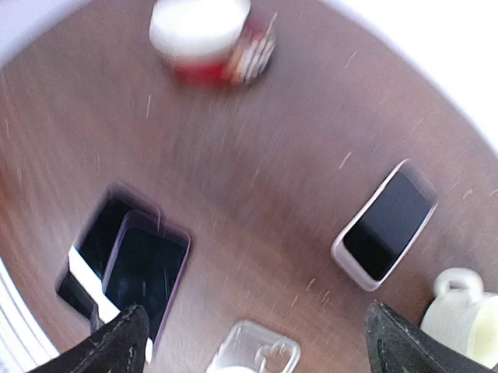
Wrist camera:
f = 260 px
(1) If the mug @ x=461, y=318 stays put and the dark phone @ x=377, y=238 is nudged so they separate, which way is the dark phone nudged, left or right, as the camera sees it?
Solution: left
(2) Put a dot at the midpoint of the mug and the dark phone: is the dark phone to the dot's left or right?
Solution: left
